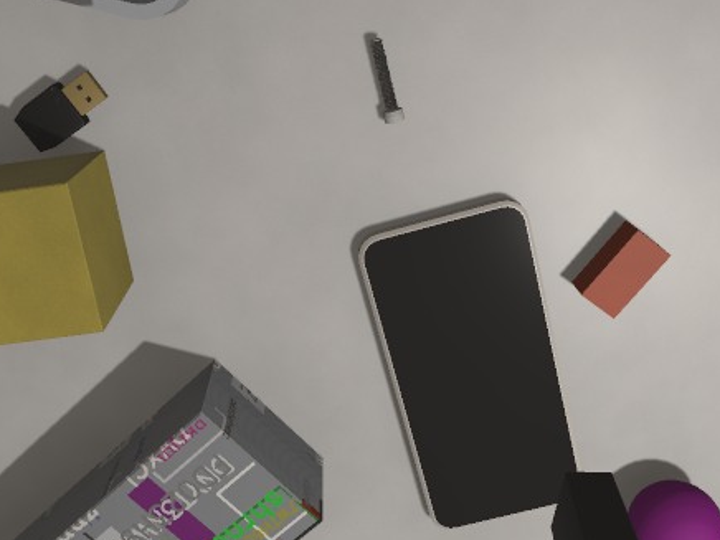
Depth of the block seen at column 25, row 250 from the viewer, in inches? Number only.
11.7

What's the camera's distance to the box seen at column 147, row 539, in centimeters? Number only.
34.5

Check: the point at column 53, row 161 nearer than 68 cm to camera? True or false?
True.

